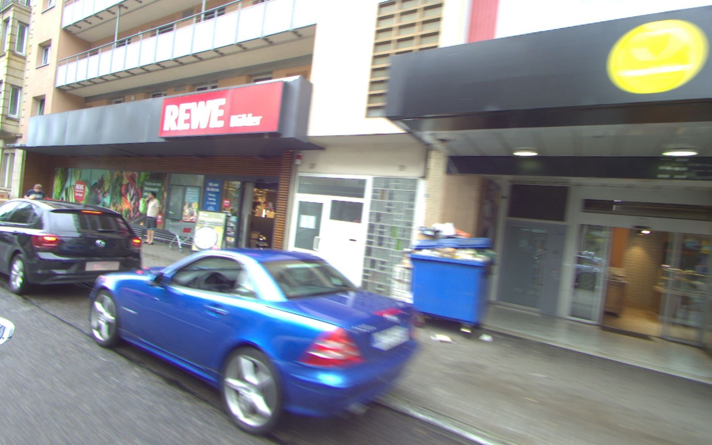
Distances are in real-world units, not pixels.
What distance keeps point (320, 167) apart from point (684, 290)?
37.6 ft

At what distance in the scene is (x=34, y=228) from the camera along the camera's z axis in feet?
18.3

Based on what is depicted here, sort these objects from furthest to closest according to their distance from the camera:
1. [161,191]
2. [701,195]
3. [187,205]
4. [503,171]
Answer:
[161,191] > [187,205] > [701,195] > [503,171]

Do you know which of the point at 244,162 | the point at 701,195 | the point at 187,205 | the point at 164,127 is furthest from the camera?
the point at 187,205

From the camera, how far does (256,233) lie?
12.9m

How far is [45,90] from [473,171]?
2100cm

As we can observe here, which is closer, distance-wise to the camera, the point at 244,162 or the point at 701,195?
the point at 701,195

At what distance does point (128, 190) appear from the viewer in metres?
15.2

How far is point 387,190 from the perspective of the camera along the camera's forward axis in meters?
8.03

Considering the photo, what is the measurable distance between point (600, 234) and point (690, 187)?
5.77 feet

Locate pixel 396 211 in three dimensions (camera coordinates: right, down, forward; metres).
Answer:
(0.85, -0.43, 8.02)

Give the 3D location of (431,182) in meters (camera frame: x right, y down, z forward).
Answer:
(1.42, -0.93, 7.01)

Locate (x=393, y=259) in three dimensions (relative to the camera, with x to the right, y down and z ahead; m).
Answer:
(0.87, 0.62, 8.82)

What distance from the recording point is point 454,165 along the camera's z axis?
6.71 meters

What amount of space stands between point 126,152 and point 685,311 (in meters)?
18.7

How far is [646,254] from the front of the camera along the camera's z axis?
12801 mm

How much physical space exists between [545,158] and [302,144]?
5163mm

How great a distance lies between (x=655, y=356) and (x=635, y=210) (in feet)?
14.2

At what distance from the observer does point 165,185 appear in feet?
45.3

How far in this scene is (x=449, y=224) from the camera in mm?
6321

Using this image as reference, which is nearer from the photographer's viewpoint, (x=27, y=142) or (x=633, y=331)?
(x=633, y=331)

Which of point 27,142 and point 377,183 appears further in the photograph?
point 27,142

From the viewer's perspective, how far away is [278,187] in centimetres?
1151
